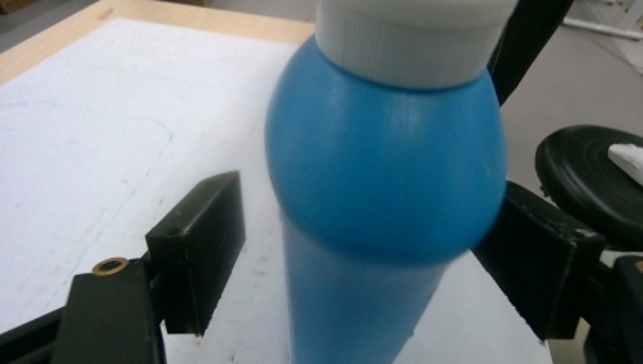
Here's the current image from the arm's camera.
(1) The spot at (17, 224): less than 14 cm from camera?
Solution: No
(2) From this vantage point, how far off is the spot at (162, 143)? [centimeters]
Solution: 29.2 cm
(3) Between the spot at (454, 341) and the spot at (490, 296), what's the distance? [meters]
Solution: 0.043 m
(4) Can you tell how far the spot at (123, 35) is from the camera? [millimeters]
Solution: 425 mm
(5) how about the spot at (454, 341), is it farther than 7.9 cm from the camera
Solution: Yes
